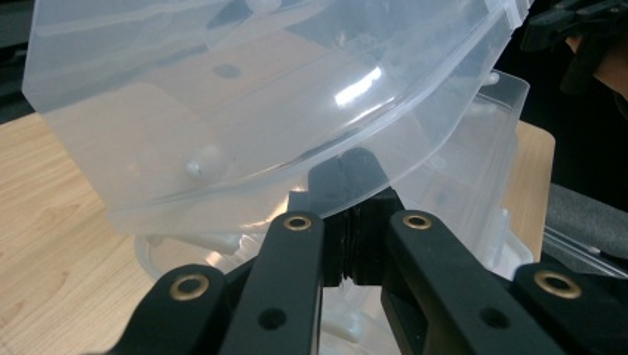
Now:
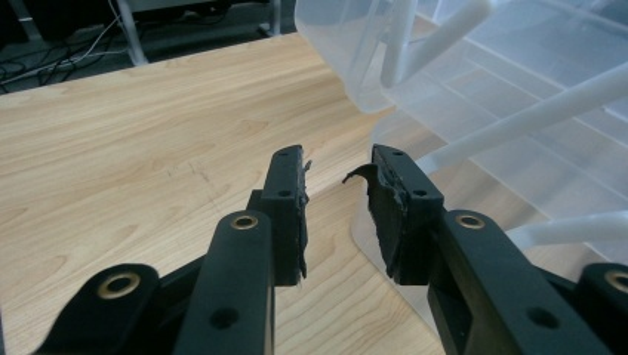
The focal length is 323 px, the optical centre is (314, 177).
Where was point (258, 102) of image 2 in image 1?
[65, 182]
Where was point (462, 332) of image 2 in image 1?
on the gripper
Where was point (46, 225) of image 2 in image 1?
out of view
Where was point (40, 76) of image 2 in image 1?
out of view
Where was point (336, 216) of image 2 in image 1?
hidden
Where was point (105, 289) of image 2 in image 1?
on the gripper
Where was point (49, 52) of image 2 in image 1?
out of view
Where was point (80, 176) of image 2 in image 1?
out of view
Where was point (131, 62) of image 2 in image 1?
out of view
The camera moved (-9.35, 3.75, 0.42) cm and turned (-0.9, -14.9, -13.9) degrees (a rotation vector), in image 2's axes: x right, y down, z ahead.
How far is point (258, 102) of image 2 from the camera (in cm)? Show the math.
Same point in image 1: (65, 182)
Lens distortion: small
Corrected for the turn = (65, 182) rotated by (0.9, 14.9, 13.9) degrees = (183, 134)
Parallax in x = 183 - 258 = -75 px
Pixels from centre = 183 - 314 = -131 px
Depth = (focal length * move right - pixels from centre * move ahead) / parallax = (323 * (-9.35) - (-131) * 0.42) / (-75) = (-3020.05 - (-55.02)) / (-75) = -2965.03 / (-75) = 39.5 cm
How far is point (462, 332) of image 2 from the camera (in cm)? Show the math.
Same point in image 1: it moves with the camera, so can't triangulate
Depth ≈ 6.7 cm
